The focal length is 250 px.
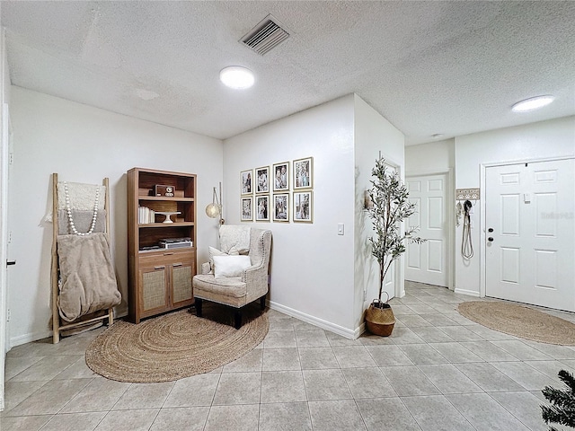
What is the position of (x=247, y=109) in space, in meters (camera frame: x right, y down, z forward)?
(-0.48, -1.28, 2.98)

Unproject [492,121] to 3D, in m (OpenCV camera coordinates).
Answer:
(2.80, -1.28, 3.38)

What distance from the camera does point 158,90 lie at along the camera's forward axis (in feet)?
8.27

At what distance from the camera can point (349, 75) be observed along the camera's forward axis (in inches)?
89.2

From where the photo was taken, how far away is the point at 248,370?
206cm

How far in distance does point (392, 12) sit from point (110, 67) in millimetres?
2255

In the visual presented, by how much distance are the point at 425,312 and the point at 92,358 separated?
3.68 metres

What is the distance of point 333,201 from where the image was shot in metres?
2.76

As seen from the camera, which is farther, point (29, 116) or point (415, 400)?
point (29, 116)

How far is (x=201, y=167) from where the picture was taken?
3.95 m

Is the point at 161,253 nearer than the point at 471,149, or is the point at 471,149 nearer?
the point at 161,253

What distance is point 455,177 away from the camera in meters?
4.09

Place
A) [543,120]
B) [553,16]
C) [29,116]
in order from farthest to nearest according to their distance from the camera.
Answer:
[543,120] → [29,116] → [553,16]

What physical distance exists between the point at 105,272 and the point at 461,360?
367 centimetres

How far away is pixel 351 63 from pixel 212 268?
2.81 meters

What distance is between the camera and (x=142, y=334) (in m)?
2.66

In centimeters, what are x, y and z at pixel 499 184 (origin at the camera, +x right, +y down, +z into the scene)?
(320, -47, 375)

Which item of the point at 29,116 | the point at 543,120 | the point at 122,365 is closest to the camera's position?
the point at 122,365

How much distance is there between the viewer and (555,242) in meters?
3.34

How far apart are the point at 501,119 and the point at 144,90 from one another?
4.39 metres

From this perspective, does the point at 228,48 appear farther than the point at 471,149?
No

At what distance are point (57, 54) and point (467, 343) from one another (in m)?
4.48

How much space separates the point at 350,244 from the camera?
261 cm
